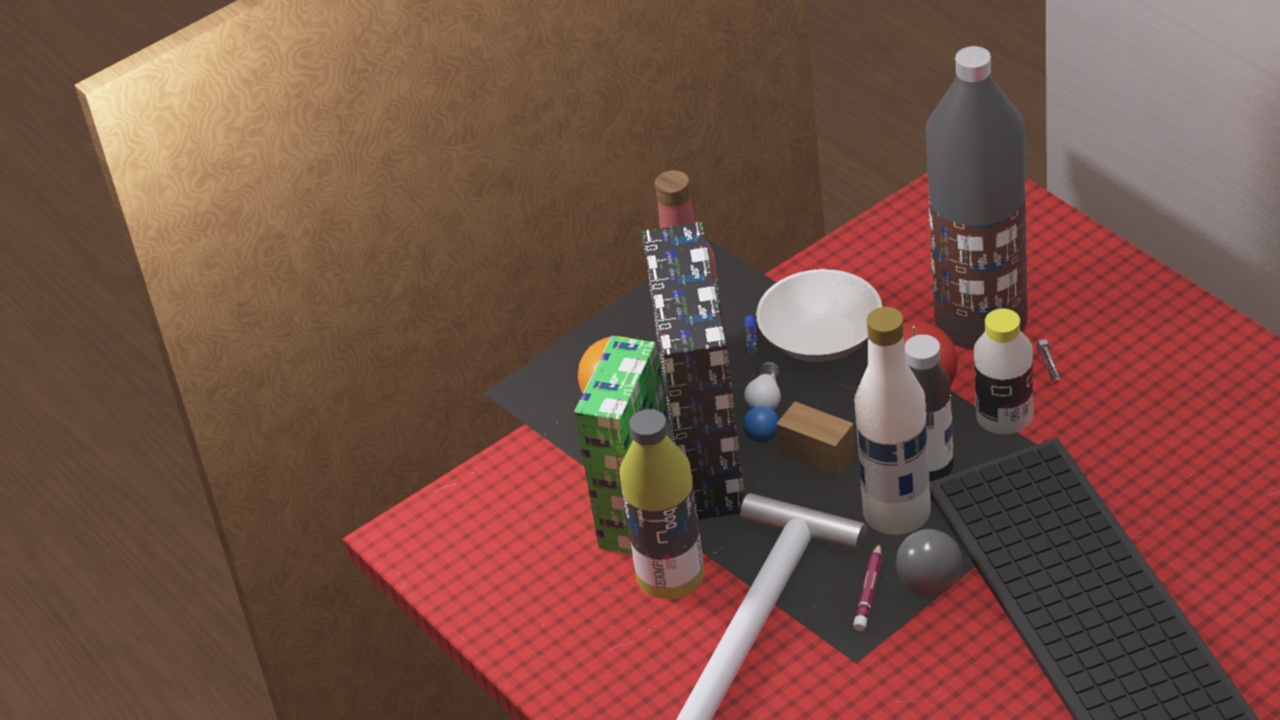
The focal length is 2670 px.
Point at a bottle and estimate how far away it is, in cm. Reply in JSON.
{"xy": [976, 202], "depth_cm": 238.7}
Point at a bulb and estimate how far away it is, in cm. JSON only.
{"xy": [764, 388], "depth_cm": 245.9}
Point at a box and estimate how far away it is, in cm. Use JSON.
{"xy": [610, 431], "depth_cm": 226.4}
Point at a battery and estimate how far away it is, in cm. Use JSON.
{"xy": [751, 334], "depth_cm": 254.5}
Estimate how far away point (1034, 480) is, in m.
2.359
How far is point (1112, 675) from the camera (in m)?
2.191
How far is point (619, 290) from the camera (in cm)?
292.3
